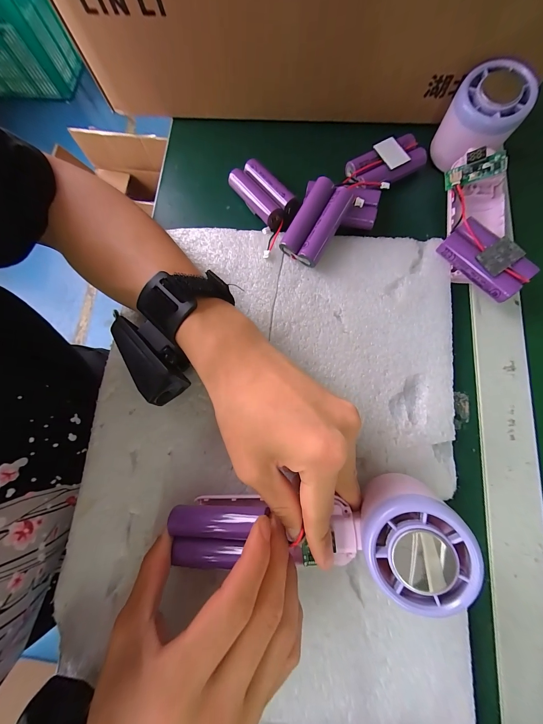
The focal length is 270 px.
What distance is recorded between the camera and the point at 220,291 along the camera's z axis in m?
0.183

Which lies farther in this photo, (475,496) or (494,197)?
(494,197)

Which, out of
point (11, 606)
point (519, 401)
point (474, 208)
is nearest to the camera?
point (11, 606)

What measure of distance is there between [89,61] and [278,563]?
43.7cm

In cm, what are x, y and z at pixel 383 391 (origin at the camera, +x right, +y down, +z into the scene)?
(8.8, 2.3, 21.0)

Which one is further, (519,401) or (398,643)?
(519,401)

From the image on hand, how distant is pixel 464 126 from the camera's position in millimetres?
227

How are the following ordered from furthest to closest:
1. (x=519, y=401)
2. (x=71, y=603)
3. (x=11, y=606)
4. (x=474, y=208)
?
(x=474, y=208) → (x=519, y=401) → (x=71, y=603) → (x=11, y=606)

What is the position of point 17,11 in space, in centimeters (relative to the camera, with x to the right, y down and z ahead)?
(-93.9, -129.4, 97.9)

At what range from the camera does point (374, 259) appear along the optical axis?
233mm

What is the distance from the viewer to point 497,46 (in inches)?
8.71

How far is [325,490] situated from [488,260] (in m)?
0.210

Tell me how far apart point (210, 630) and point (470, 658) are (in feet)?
0.588

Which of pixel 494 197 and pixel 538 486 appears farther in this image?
pixel 494 197

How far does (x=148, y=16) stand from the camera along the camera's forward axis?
20.8 centimetres

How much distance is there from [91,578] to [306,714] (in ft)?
0.551

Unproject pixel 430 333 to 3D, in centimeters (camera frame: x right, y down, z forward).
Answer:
(13.0, -2.3, 21.6)

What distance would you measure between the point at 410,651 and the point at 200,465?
0.184 meters

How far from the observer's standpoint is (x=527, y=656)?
0.583 feet

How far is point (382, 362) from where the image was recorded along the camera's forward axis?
0.214m

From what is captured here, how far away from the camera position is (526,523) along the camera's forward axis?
19.3 centimetres

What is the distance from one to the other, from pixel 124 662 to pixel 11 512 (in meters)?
0.129

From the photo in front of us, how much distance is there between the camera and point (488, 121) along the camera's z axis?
214 millimetres
